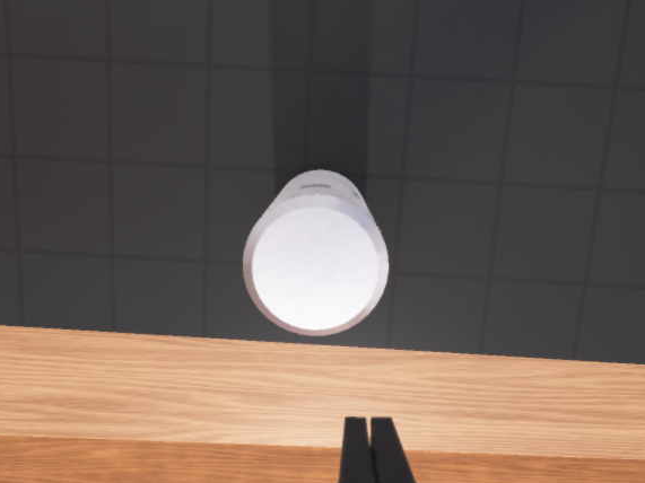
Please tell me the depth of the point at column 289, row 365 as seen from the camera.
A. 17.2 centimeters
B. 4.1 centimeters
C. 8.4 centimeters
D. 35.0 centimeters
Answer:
D.
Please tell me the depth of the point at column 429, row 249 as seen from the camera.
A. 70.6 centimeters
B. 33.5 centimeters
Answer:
B.
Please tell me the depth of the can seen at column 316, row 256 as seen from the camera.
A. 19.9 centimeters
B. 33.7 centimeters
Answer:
A.
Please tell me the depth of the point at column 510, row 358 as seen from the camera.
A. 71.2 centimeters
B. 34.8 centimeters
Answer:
B.
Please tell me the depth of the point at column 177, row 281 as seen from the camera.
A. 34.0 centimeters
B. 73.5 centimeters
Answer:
A.
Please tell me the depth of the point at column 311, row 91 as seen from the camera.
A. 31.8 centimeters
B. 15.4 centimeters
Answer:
A.
